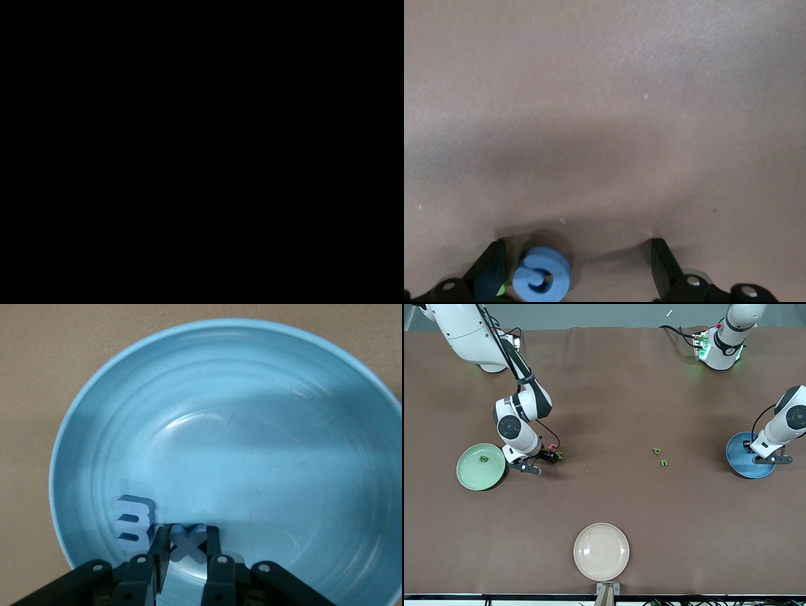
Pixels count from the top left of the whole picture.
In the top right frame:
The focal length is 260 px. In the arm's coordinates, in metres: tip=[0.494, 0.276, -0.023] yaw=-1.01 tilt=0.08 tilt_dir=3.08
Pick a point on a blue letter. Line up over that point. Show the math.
Blue letter: at (542, 276)
Spot straight below the gripper: (578, 245)
Error right in the image ≈ -0.017 m
Error up in the image ≈ -0.003 m
Image right, in the arm's axes = (cos(yaw), sin(yaw)) = (cos(-1.01), sin(-1.01)) = (0.532, -0.847)
Image up, in the arm's axes = (-sin(yaw), cos(yaw)) = (0.847, 0.532)
Move = error right · image right + error up · image up = -0.017 · (0.532, -0.847) + (-0.003) · (0.847, 0.532) = (-0.012, 0.013) m
Goal = tip + move = (0.494, 0.276) + (-0.012, 0.013) = (0.482, 0.289) m
Distance to move = √((-0.012)² + 0.013²) = 0.018 m
Lined up before moving (within 0.02 m)? 0.018 < 0.02, so yes
